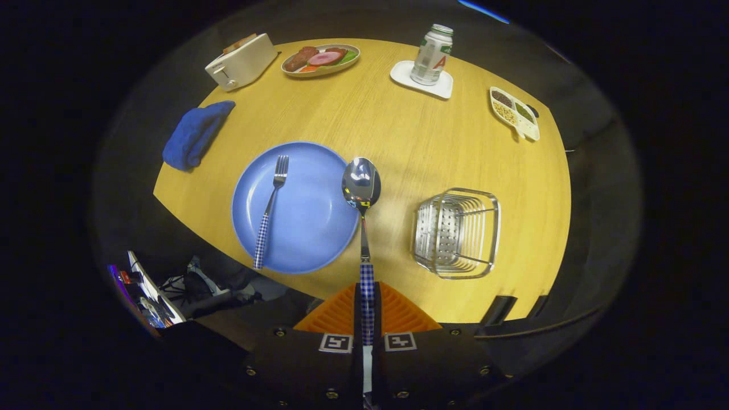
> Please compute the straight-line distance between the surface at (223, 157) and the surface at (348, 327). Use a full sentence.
The Euclidean distance from the surface at (223, 157) to the surface at (348, 327) measures 39.8 cm.
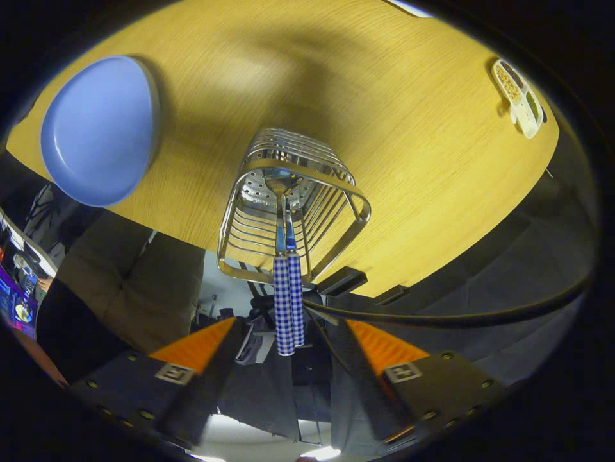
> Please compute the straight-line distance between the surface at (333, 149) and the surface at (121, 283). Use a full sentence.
The Euclidean distance from the surface at (333, 149) to the surface at (121, 283) measures 42.4 cm.
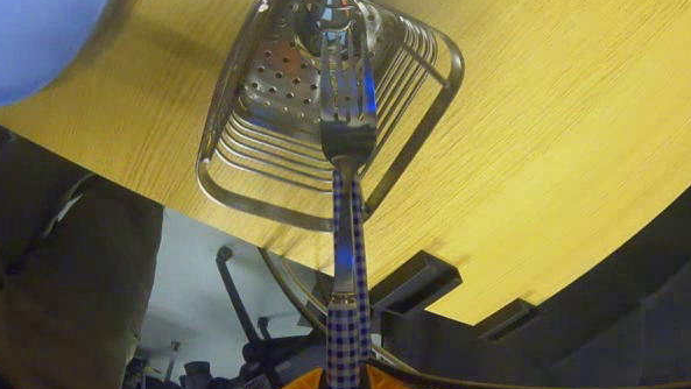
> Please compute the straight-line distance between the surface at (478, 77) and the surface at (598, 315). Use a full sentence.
The Euclidean distance from the surface at (478, 77) to the surface at (598, 315) measures 71.0 cm.
